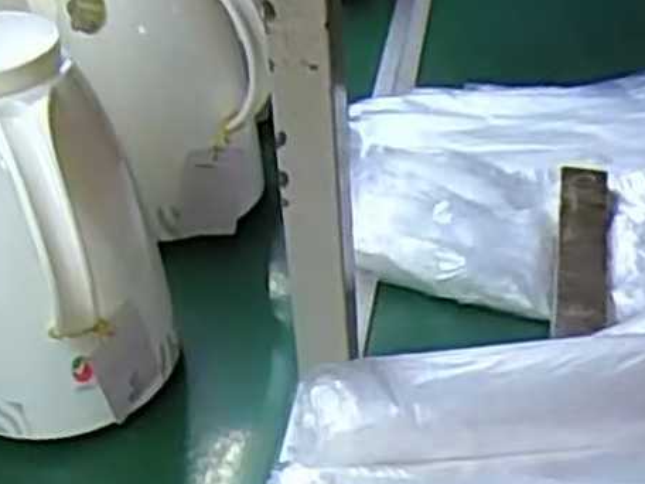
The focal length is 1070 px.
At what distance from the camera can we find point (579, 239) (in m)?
0.826

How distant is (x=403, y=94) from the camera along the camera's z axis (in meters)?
1.049

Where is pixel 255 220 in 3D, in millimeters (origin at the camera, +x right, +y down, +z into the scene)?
(-57, -18, 906)

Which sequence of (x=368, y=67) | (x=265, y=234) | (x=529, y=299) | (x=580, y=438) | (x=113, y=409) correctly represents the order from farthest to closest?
(x=368, y=67), (x=265, y=234), (x=529, y=299), (x=113, y=409), (x=580, y=438)

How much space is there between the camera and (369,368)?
0.567 metres

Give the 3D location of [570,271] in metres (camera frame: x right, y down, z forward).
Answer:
(0.185, 0.022, 0.798)

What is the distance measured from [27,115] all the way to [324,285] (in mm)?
191

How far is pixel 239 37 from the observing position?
0.823 meters

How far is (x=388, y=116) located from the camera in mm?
1024

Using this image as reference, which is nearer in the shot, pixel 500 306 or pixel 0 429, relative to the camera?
pixel 0 429

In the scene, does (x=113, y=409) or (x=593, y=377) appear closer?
(x=593, y=377)

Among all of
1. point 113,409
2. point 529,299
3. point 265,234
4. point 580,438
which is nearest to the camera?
point 580,438

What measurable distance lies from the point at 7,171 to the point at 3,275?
75 millimetres

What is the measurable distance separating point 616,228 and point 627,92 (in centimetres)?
25.5

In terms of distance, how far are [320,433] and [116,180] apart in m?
0.238

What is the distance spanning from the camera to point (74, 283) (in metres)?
0.625

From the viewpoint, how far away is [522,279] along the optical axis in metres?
0.789

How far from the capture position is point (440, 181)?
85.8 centimetres

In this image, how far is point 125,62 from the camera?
0.823m

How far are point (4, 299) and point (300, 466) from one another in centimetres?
21.4

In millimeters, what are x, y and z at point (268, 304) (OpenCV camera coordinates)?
(-48, 56, 940)

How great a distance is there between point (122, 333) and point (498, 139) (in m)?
0.452

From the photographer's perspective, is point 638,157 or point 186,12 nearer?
point 186,12
